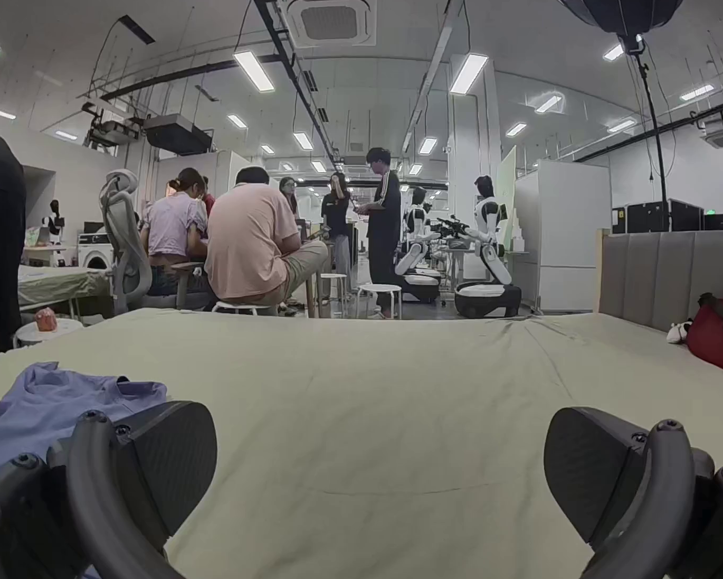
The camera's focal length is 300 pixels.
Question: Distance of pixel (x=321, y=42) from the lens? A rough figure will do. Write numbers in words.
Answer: two hundred seventy-three centimetres

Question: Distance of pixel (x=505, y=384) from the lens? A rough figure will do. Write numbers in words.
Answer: fifty-three centimetres

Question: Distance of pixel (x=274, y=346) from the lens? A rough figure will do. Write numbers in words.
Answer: seventy-five centimetres

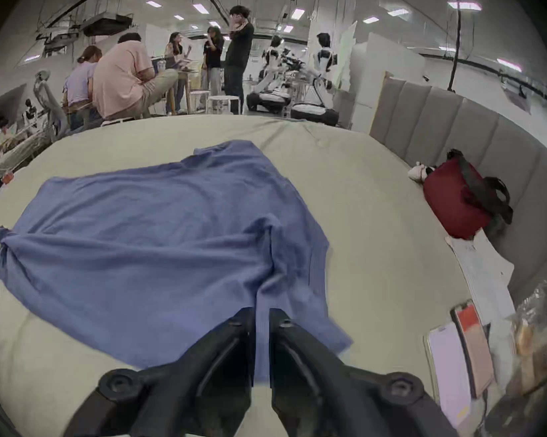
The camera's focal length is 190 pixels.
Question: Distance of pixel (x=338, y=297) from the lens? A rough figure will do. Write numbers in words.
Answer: nineteen centimetres

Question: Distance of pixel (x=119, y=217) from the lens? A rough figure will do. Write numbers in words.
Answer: twenty-two centimetres

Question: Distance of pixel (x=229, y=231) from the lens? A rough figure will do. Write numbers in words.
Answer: twenty-three centimetres

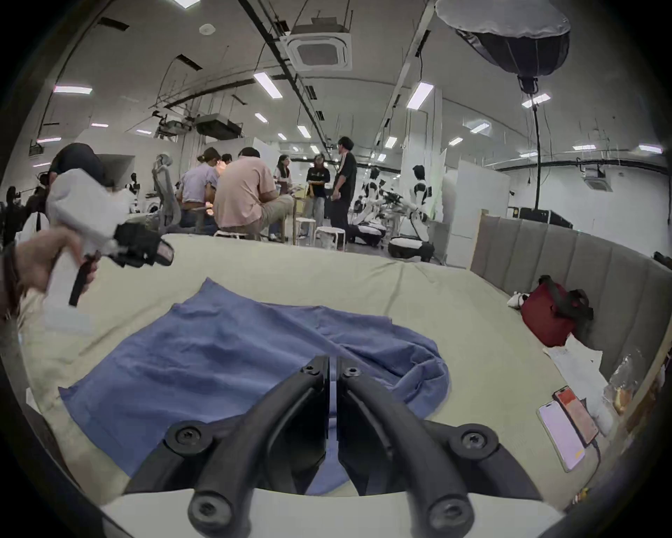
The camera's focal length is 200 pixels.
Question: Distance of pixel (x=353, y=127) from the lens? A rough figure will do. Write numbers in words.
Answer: six hundred forty-one centimetres

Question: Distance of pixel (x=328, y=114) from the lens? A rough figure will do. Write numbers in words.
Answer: five hundred eighty-nine centimetres

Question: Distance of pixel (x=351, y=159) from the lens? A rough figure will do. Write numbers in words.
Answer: two hundred twenty-nine centimetres

